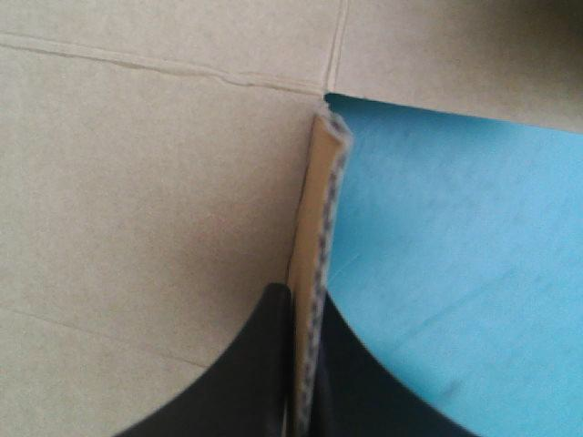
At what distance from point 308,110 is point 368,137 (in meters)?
0.029

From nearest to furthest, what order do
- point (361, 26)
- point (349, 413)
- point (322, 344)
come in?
point (349, 413) < point (322, 344) < point (361, 26)

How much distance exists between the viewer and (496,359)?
20.0 cm

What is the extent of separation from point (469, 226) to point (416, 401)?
134 mm

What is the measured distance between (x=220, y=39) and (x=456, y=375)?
173mm

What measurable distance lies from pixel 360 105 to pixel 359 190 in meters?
0.035

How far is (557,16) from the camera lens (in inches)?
6.76

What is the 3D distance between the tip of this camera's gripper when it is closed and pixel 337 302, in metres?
0.078

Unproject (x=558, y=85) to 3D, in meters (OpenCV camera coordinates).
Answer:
(0.104, -0.044, 0.176)

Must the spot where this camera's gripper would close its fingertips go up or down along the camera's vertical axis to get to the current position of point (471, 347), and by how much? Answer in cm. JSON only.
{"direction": "down", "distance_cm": 3.4}

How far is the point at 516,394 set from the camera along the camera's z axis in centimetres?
20.2

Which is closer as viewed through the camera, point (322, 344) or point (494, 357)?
point (322, 344)

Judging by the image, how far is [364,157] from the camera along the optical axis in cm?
18.5

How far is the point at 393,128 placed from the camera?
0.183 m

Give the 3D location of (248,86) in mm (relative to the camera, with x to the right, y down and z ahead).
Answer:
(-16, -42, 171)

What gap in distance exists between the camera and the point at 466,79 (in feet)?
0.578

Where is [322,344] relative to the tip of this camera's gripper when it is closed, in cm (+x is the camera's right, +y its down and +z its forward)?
(0.5, -0.4, -3.5)

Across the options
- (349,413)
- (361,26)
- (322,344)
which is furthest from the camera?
(361,26)

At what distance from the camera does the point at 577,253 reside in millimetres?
191

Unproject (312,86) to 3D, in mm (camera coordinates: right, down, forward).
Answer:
(9, -43, 171)

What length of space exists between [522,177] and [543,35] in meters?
0.055

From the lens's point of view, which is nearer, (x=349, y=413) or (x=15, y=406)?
(x=349, y=413)

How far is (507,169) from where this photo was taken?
18.5 cm

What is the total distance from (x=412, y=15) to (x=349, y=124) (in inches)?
1.84

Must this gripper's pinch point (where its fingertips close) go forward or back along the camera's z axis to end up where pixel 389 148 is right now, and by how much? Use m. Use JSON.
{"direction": "forward", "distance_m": 0.062}

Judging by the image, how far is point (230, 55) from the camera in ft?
0.559
